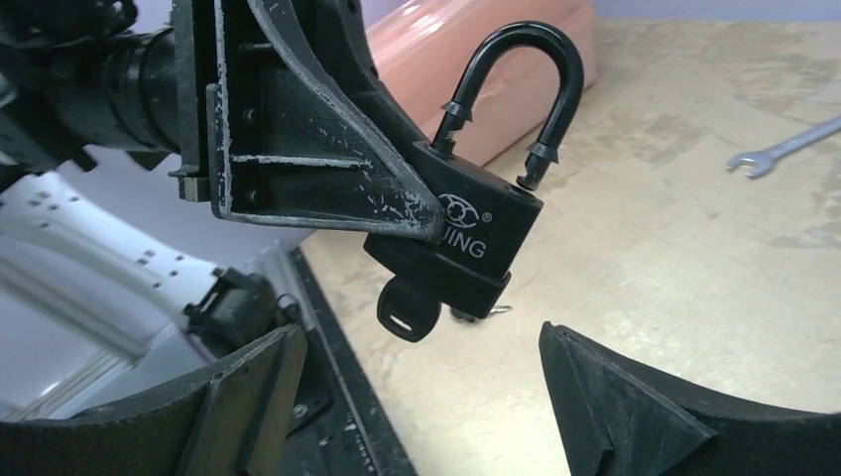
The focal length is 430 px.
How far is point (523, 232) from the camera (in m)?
0.151
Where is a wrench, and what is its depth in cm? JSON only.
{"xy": [761, 159], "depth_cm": 42.4}
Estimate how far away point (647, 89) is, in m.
0.591
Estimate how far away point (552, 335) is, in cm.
13.1
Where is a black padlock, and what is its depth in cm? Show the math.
Position in the image: (450, 272)
Edge pixels: (399, 336), (554, 27)
Apparent size = sqrt((554 - 399)^2 + (336 - 27)^2) = 346 px
Actual size: about 12.9 cm
Distance = focal length * actual size / apparent size = 430 * 12.9 / 346 = 16.0 cm
